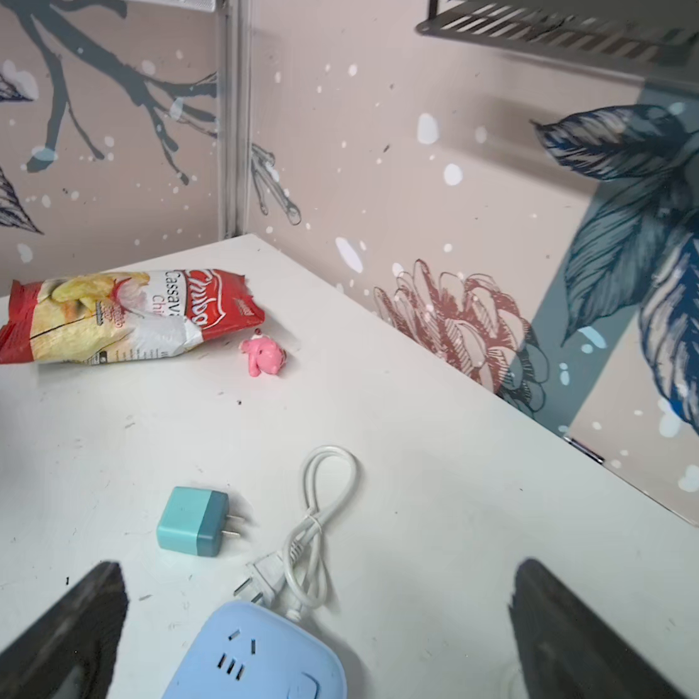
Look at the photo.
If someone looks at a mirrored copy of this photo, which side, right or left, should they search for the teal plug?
right
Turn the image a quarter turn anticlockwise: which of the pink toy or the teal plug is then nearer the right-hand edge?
the teal plug
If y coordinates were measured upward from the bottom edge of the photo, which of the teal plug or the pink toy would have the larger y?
the pink toy
